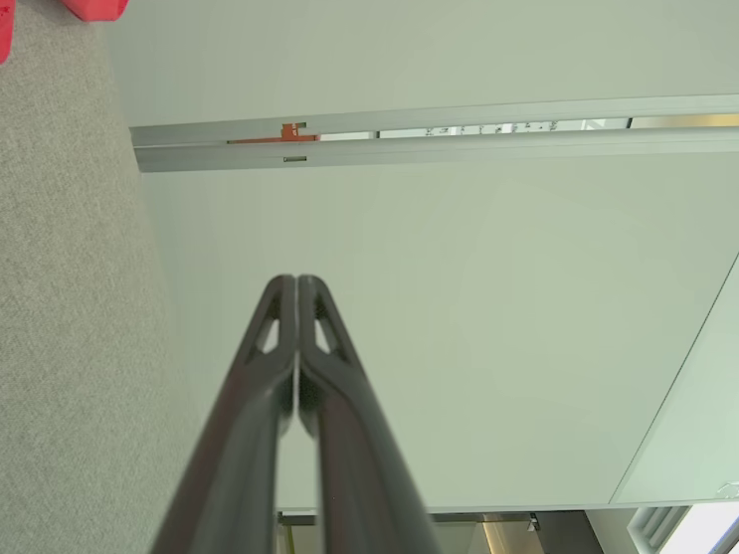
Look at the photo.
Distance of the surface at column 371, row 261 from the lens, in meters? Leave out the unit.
0.855
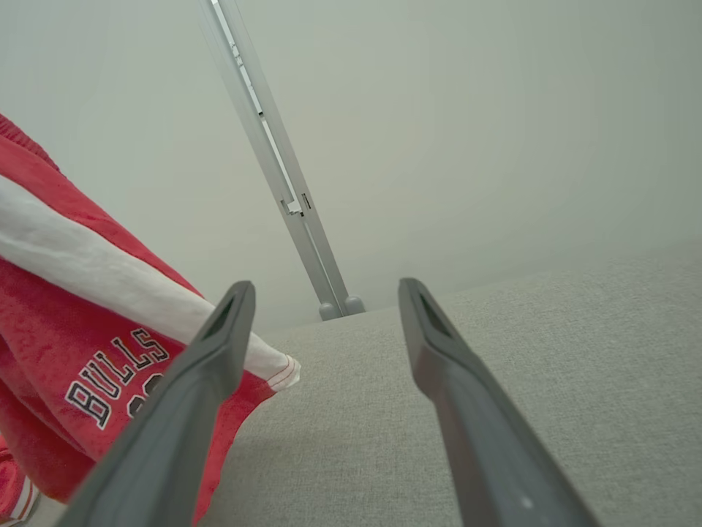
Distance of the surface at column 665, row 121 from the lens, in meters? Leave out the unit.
0.671
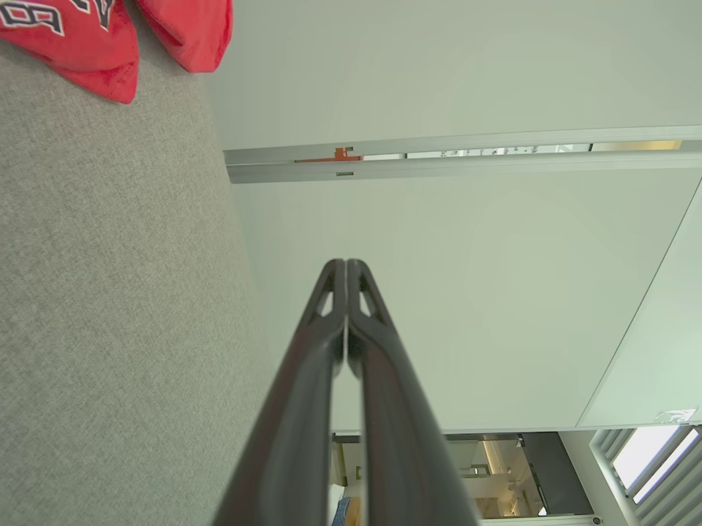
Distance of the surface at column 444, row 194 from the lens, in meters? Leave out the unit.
0.771
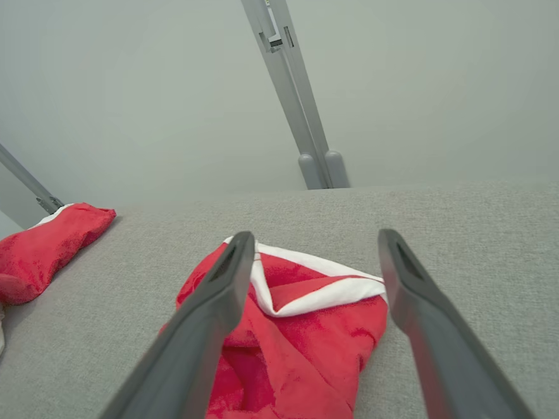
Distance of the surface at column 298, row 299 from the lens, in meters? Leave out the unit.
0.215
